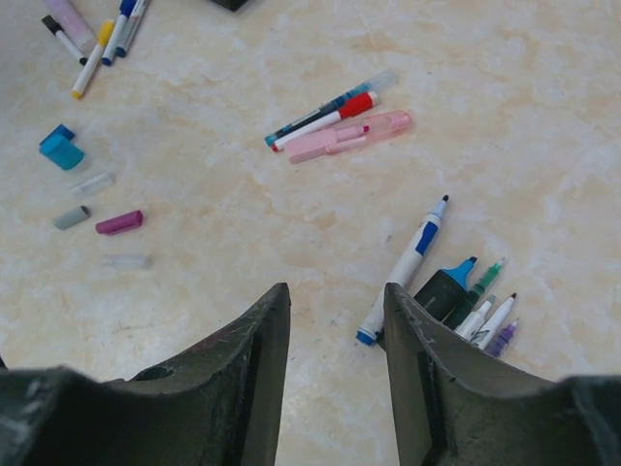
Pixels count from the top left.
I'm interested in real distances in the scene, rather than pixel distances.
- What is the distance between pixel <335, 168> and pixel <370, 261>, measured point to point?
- approx 3.8 inches
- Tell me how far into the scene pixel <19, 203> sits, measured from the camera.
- It's roughly 17.5 inches from the lens.
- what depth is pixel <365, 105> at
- I'd estimate 15.6 inches.
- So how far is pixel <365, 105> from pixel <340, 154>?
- Best guess: 2.2 inches.
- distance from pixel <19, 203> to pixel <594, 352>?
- Straight line: 20.9 inches.
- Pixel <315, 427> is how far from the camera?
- I'd estimate 11.8 inches.
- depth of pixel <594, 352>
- 10.9 inches from the camera.
